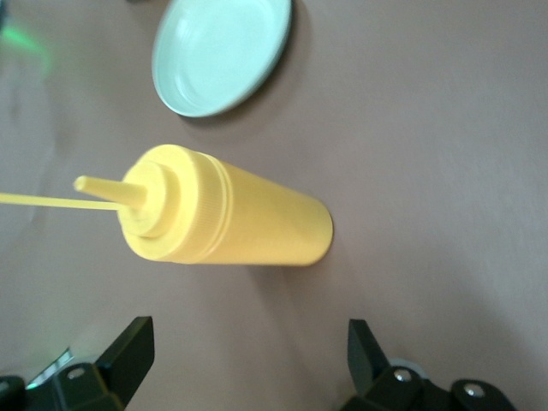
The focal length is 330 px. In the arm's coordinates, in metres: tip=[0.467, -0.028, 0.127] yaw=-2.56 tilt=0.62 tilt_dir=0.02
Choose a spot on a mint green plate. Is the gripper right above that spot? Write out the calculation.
Mint green plate: at (218, 51)
Where the gripper would land: (344, 304)
Gap right in the picture ≈ -0.136 m
Gap up in the picture ≈ 0.287 m
Picture right, in the arm's axes = (cos(yaw), sin(yaw)) = (cos(-2.56), sin(-2.56)) = (-0.836, -0.549)
Picture up, in the arm's axes = (-sin(yaw), cos(yaw)) = (0.549, -0.836)
Move = gap right · picture right + gap up · picture up = -0.136 · (-0.836, -0.549) + 0.287 · (0.549, -0.836) = (0.271, -0.165) m
Target = tip + move = (0.467, -0.028) + (0.271, -0.165) = (0.738, -0.193) m
Length of the move = √(0.271² + (-0.165)²) = 0.317 m
Lined up (within 0.02 m)? 0.317 ≥ 0.02, so no
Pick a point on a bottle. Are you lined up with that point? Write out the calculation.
Bottle: at (223, 218)
Where the gripper would land: (344, 304)
Gap right in the picture ≈ -0.008 m
Gap up in the picture ≈ 0.054 m
Picture right, in the arm's axes = (cos(yaw), sin(yaw)) = (cos(-2.56), sin(-2.56)) = (-0.836, -0.549)
Picture up, in the arm's axes = (-sin(yaw), cos(yaw)) = (0.549, -0.836)
Move = gap right · picture right + gap up · picture up = -0.008 · (-0.836, -0.549) + 0.054 · (0.549, -0.836) = (0.036, -0.041) m
Target = tip + move = (0.467, -0.028) + (0.036, -0.041) = (0.503, -0.069) m
Length of the move = √(0.036² + (-0.041)²) = 0.055 m
Lined up (within 0.02 m)? 0.055 ≥ 0.02, so no
